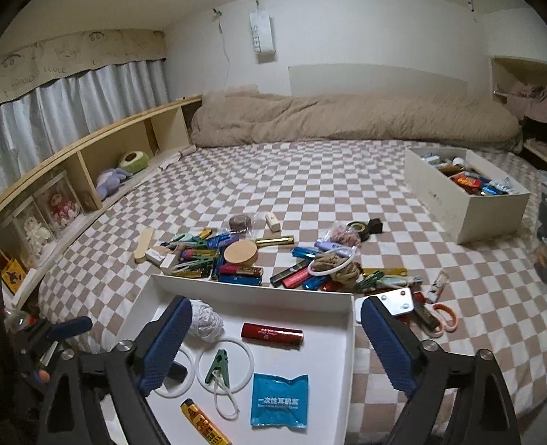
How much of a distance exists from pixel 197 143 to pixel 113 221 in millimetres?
715

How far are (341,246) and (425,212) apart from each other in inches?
11.33

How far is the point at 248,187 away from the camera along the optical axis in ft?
2.361

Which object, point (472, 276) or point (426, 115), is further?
point (426, 115)

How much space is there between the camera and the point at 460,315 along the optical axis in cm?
23.8

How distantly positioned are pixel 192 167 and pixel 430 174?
908 mm

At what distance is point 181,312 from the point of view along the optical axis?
9.5cm

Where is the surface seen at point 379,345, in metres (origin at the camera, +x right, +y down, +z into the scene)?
(0.047, 0.053, 0.082)

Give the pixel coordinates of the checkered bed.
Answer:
[312, 188]

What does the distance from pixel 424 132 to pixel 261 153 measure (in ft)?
2.581

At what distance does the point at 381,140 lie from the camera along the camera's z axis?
96.3 centimetres

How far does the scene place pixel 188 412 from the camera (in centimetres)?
19.1

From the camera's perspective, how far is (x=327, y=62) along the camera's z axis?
1084 millimetres

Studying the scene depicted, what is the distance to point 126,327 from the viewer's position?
268 millimetres

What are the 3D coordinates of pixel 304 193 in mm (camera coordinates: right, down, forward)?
(86, -81, 634)

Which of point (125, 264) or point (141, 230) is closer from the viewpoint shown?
point (125, 264)

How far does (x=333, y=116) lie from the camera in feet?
3.381

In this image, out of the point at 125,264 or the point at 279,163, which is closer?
the point at 125,264
